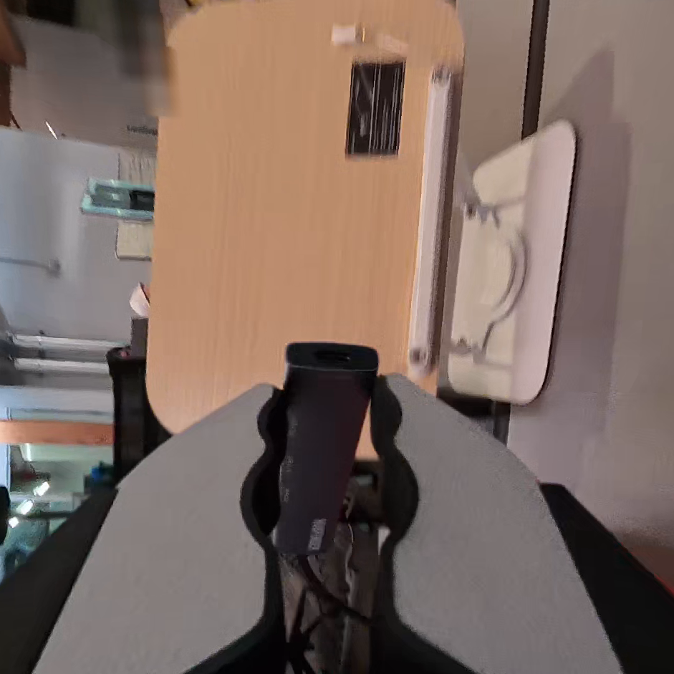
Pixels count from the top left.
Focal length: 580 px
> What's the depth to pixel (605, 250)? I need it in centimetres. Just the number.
43.8
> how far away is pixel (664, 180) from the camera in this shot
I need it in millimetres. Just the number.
397
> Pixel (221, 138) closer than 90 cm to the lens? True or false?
true
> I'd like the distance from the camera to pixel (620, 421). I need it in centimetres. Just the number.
39.7
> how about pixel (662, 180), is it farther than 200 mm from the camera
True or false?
true
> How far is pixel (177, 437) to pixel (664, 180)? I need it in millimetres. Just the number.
396
